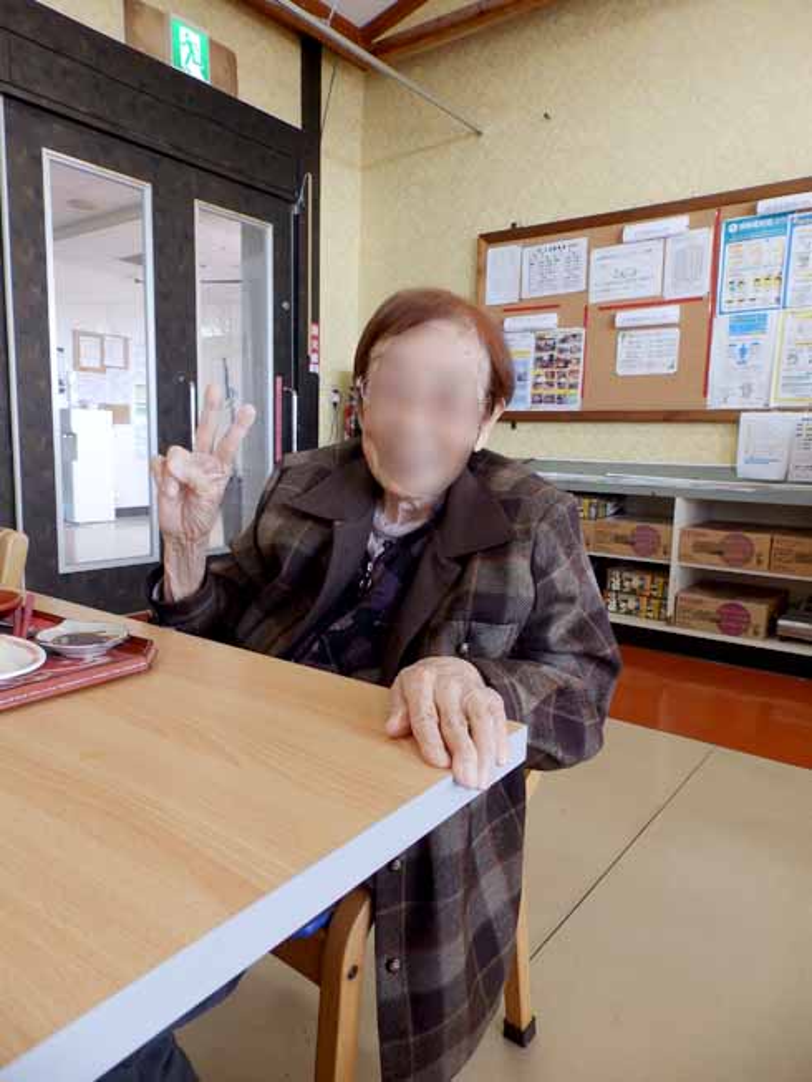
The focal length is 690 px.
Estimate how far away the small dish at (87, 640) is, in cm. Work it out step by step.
Endpoints: (35, 634), (126, 640)
True span ≈ 9.6 cm
Apparent span = √((126 − 35)² + (640 − 634)²) = 91 px
Distance from the camera = focal length × true span ÷ apparent span = 690 × 9.6 ÷ 91 = 72.8 cm
